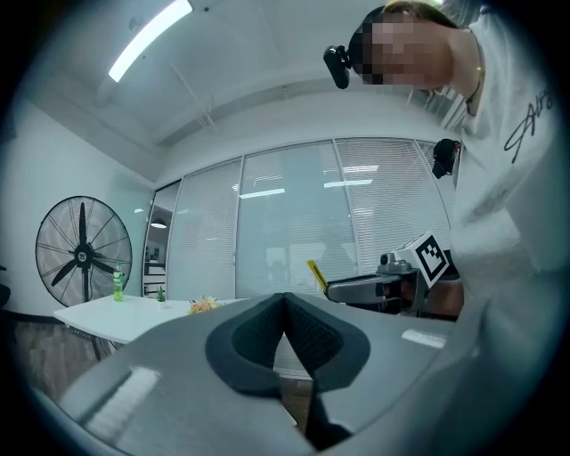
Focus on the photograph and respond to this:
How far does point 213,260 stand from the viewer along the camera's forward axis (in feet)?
4.210

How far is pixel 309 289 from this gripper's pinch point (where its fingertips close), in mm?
1036

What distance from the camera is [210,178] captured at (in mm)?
1603

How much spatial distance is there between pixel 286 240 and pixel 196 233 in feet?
3.587

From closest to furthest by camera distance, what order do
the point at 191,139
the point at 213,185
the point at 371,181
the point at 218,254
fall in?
the point at 371,181 → the point at 218,254 → the point at 213,185 → the point at 191,139

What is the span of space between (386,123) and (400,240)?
5.075 feet

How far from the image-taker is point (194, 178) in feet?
5.578

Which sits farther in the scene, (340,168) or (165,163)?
(165,163)

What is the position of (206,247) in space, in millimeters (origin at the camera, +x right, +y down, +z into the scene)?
(-863, 225, 1345)

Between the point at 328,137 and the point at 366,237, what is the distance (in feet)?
3.853

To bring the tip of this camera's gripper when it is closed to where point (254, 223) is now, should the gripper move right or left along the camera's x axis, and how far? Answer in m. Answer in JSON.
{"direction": "left", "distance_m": 0.304}

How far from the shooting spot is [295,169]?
52.56 inches

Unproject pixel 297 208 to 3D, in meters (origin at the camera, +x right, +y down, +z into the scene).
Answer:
(0.111, -0.164, 1.221)

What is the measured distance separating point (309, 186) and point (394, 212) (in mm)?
825

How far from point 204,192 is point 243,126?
1.194m

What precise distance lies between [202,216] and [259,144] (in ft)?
3.745

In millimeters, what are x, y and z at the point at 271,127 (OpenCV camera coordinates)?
(-187, -1352, 1587)

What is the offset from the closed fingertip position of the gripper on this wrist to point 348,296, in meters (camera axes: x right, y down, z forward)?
(0.086, 0.049, 0.064)

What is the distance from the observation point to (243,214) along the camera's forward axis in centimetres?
133.2

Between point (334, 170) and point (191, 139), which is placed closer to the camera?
point (334, 170)

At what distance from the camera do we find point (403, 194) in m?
1.024

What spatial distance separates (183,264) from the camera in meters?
1.367

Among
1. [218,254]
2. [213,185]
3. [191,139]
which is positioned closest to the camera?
[218,254]

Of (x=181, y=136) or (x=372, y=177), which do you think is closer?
(x=372, y=177)

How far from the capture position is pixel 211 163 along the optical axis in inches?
64.13

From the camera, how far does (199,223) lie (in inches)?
57.36

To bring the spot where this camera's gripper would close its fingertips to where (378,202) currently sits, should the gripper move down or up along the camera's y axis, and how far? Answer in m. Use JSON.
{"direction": "up", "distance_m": 0.273}
